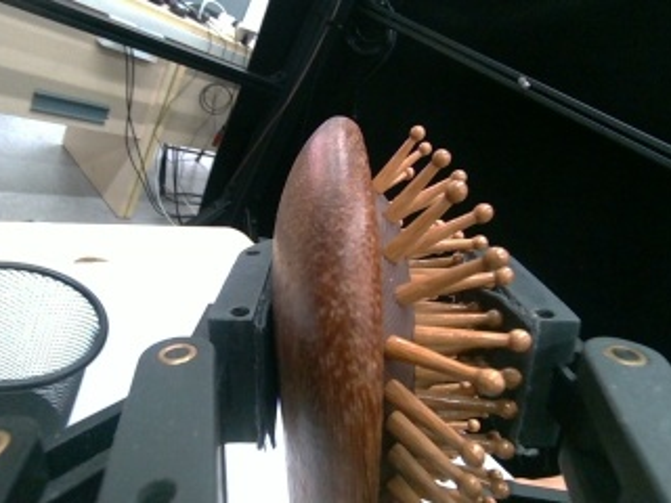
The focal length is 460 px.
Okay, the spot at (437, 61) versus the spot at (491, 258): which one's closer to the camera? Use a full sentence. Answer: Looking at the spot at (437, 61) and the spot at (491, 258), what sits nearer the lens is the spot at (491, 258).
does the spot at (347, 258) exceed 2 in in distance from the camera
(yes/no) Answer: Yes
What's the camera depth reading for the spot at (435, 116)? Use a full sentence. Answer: The z-distance from the camera to the spot at (435, 116) is 50.7 in.
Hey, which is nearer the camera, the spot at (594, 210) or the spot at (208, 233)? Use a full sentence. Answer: Measured from the camera, the closer of the spot at (594, 210) and the spot at (208, 233) is the spot at (208, 233).
